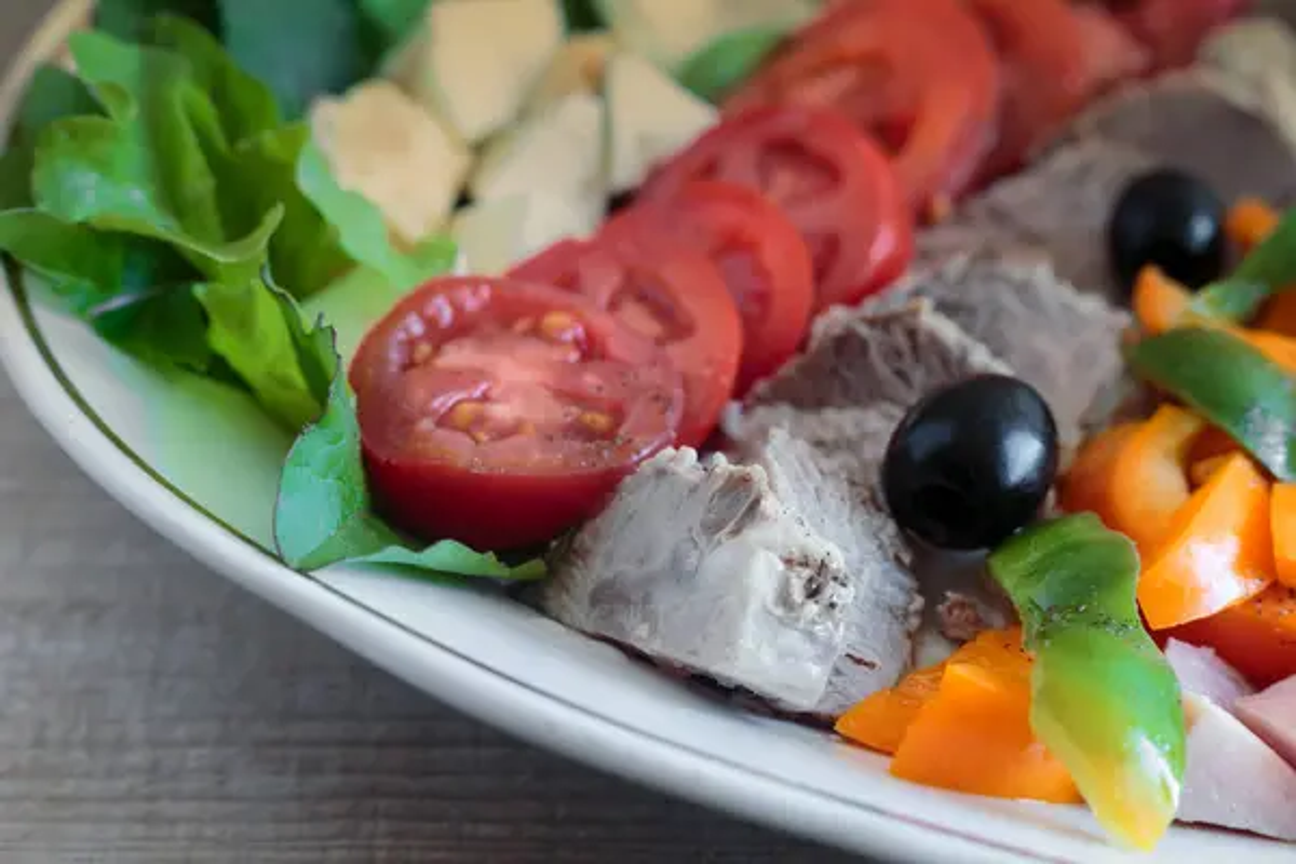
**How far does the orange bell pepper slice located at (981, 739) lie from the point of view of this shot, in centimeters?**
25.1

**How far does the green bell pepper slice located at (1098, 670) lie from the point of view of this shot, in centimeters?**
24.3

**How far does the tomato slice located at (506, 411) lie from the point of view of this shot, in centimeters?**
28.0

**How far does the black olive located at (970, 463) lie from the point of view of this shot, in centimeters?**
27.7

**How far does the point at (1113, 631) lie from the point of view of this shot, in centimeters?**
25.0

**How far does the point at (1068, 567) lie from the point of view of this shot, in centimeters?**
26.6

